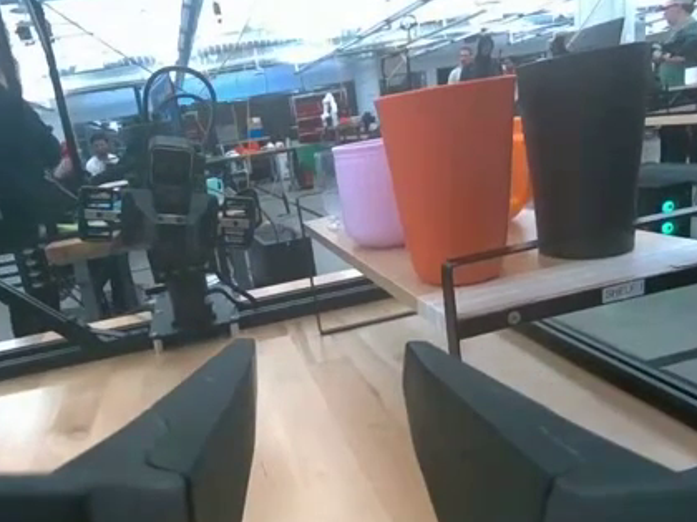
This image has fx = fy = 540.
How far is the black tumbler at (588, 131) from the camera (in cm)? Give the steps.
Physical size ≈ 12.5 cm
Edges: (583, 54), (597, 257)
Size in the image = sqrt((597 - 583)^2 + (257 - 54)^2) = 203 px
Depth = focal length * physical size / size in the image = 540 * 12.5 / 203 = 33.3 cm
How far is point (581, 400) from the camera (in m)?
0.45
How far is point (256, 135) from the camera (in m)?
4.59
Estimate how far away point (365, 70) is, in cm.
462.5
